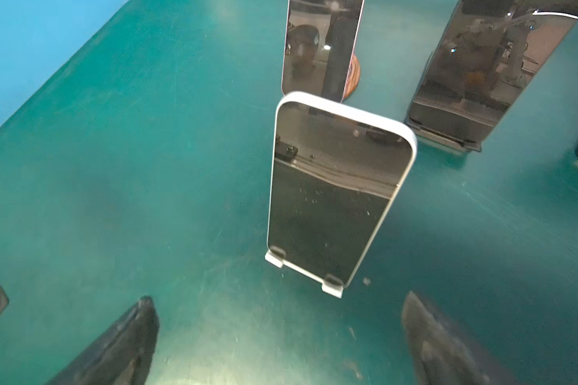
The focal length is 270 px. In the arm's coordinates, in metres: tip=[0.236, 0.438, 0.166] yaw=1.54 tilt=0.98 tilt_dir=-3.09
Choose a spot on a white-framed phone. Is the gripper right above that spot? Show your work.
White-framed phone: at (338, 193)
Where the gripper would land: (294, 324)
Gap right in the image ≈ 0.036 m
Gap up in the image ≈ 0.070 m
Image right, in the arm's axes = (cos(yaw), sin(yaw)) = (cos(1.54), sin(1.54)) = (0.031, 1.000)
Image up, in the arm's axes = (-sin(yaw), cos(yaw)) = (-1.000, 0.031)
Move = gap right × image right + gap up × image up = 0.036 × (0.031, 1.000) + 0.070 × (-1.000, 0.031) = (-0.069, 0.038) m
New position = tip + move = (0.236, 0.438) + (-0.069, 0.038) = (0.167, 0.476) m
Distance to move = √((-0.069)² + 0.038²) = 0.079 m
Lined up (within 0.02 m)? 0.079 ≥ 0.02, so no
